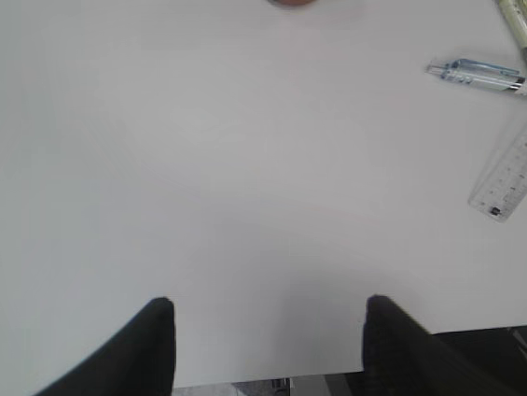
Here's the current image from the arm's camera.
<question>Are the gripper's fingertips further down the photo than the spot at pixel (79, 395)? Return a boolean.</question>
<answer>false</answer>
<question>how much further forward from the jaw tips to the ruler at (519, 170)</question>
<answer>22.1 cm</answer>
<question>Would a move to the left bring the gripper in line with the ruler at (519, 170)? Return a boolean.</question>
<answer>false</answer>
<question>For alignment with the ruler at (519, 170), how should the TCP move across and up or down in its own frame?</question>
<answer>right 18.2 cm, down 2.1 cm</answer>
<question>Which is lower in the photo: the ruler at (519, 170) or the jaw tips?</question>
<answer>the jaw tips</answer>
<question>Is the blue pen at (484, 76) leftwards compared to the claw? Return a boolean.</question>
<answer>false</answer>
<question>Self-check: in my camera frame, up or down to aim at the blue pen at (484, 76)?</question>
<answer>up</answer>
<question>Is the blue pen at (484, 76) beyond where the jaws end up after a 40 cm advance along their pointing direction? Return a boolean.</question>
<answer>false</answer>
